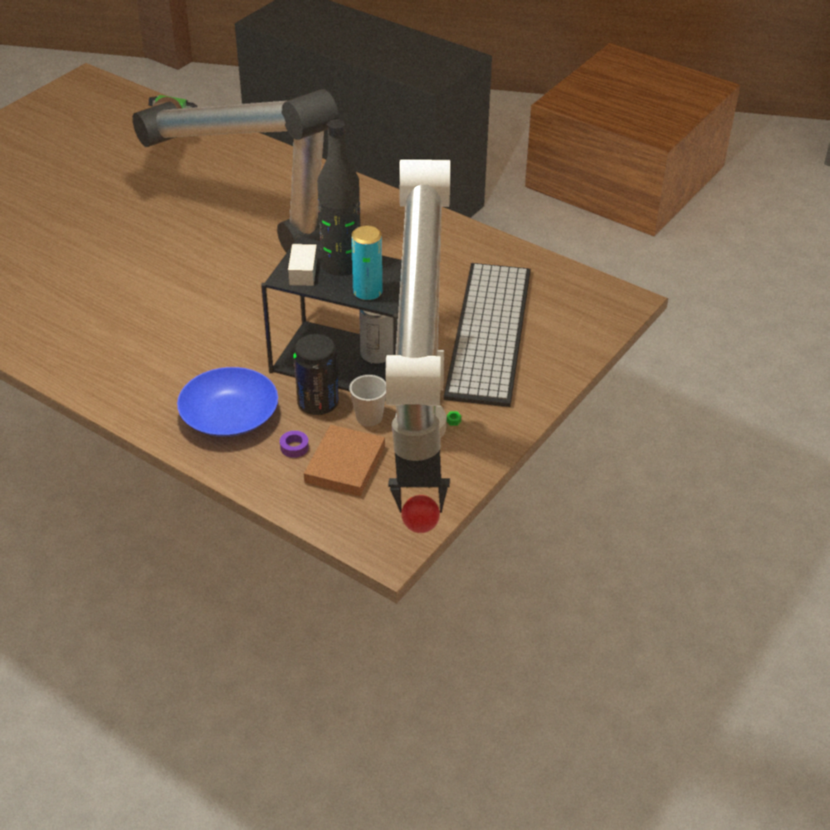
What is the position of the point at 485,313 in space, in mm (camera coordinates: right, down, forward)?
(144, -209, 2713)

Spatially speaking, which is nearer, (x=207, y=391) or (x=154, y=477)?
(x=207, y=391)

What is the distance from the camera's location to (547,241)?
4241 mm

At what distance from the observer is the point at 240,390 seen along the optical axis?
2.546 metres

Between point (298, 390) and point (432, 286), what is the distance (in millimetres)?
575

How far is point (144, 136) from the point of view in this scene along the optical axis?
275.5 cm

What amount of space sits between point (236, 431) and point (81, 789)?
0.905m

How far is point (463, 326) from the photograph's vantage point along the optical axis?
2.681 m

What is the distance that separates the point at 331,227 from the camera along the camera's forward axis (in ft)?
7.869

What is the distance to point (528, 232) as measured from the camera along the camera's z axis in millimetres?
4277

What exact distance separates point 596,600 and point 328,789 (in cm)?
80.5

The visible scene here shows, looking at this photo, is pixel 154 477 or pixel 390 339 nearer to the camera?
pixel 390 339

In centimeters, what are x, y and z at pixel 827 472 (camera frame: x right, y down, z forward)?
(109.2, 15.3, 349.1)

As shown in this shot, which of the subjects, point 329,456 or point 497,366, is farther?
point 497,366

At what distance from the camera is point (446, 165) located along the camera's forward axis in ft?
6.782

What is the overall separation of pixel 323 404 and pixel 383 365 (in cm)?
18.1

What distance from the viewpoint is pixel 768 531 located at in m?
3.336
